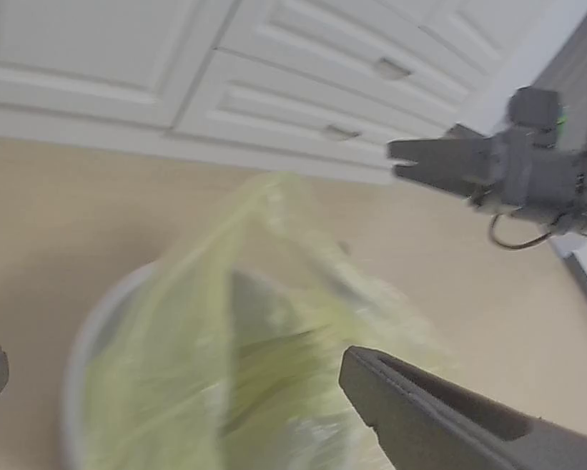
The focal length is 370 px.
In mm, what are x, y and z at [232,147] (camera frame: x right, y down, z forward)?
(-125, -182, 760)

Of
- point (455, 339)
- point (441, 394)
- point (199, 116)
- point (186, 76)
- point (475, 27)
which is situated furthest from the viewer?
point (455, 339)

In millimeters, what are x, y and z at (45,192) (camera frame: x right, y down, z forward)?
(-386, -59, 494)

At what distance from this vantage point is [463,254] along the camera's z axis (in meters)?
1.272

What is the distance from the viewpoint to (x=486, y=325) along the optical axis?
1078 millimetres

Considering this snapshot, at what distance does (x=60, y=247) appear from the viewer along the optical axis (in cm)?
46.4

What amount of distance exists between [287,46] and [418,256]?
70.7cm

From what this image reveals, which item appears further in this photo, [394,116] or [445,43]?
[394,116]

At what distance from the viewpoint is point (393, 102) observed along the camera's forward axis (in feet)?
2.788

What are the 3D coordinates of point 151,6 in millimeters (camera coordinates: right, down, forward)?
(-181, -317, 425)

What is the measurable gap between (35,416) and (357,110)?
80.5 centimetres

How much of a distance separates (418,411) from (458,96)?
1.043 meters

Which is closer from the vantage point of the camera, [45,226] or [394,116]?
[45,226]

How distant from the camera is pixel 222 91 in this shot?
61.1 cm

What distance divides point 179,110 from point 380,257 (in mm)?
599

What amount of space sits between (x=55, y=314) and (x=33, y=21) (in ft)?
1.317

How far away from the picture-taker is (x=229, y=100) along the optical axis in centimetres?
63.7

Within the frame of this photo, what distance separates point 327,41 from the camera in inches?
24.15

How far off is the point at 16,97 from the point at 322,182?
29.85 inches

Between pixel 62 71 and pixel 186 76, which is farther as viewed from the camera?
pixel 186 76

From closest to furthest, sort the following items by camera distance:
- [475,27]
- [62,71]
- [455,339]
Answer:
[62,71], [475,27], [455,339]

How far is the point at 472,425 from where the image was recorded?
6.9 cm

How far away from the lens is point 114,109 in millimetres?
543
